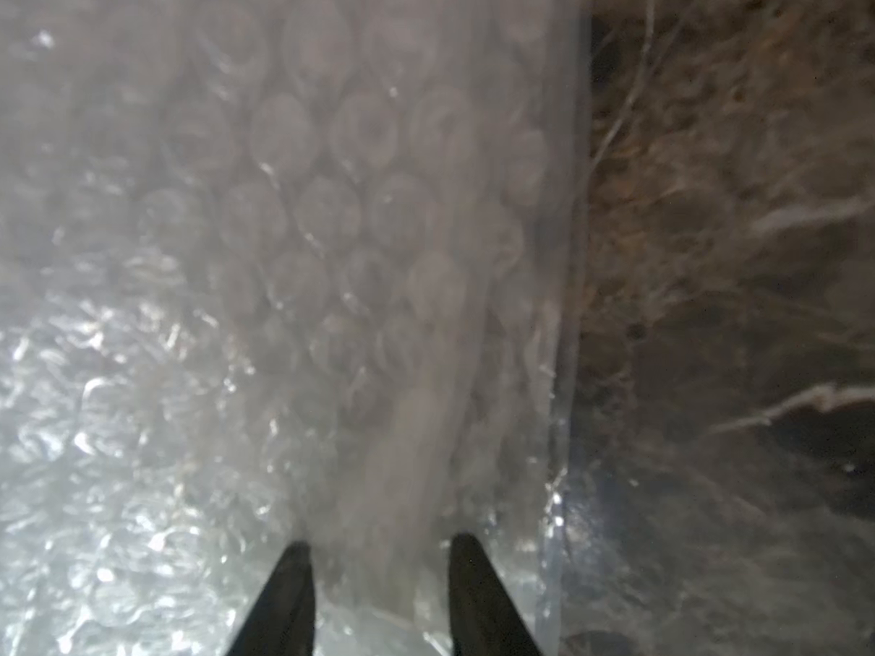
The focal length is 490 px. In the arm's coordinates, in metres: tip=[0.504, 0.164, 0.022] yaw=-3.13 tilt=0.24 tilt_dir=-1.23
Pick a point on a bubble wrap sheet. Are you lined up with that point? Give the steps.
Bubble wrap sheet: pixel (145, 328)
Where the gripper would land: (386, 550)
Offset right in the picture ~ -0.045 m
Offset up in the picture ~ 0.044 m
Picture right, in the arm's axes = (cos(yaw), sin(yaw)) = (cos(-3.13), sin(-3.13)) = (-1.000, -0.012)
Picture up, in the arm's axes = (-sin(yaw), cos(yaw)) = (0.012, -1.000)
Move = offset right * picture right + offset up * picture up = -0.045 * (-1.000, -0.012) + 0.044 * (0.012, -1.000) = (0.046, -0.043) m
Target = tip + move = (0.504, 0.164) + (0.046, -0.043) = (0.550, 0.121) m
Distance to move = sqrt(0.046**2 + (-0.043)**2) = 0.063 m
Lined up (within 0.02 m)? 0.063 >= 0.02, so no
